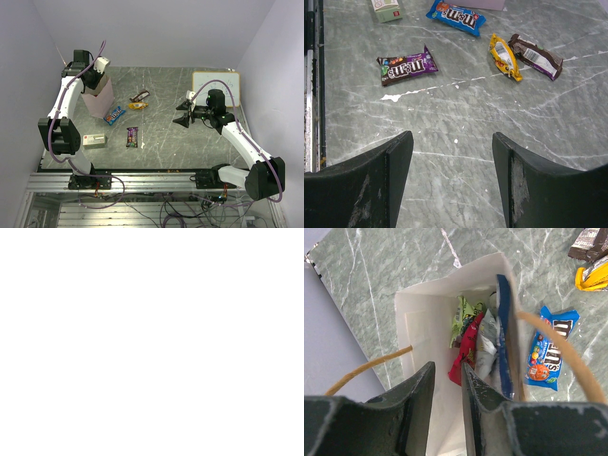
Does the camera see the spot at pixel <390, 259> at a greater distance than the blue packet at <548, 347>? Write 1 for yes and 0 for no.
1
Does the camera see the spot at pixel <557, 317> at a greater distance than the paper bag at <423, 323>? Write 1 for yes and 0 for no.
1
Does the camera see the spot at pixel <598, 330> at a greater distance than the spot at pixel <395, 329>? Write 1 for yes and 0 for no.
0
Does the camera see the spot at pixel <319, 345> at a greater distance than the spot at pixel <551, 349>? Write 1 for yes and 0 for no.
1
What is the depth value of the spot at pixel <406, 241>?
About 34.0 centimetres.
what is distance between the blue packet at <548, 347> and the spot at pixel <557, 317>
About 4.7 centimetres.
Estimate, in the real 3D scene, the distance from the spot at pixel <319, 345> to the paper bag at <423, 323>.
About 31.6 centimetres.
